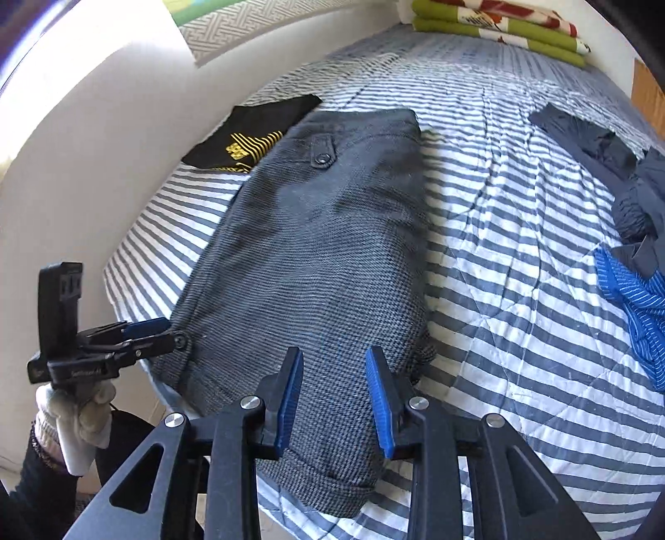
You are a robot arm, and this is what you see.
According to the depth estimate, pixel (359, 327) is 164 mm from the camera.
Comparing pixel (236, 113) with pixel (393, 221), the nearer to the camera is pixel (393, 221).
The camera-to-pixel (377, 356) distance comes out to 107 mm.
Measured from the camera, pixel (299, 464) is 135 mm away.
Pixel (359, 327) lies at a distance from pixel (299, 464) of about 99 mm.
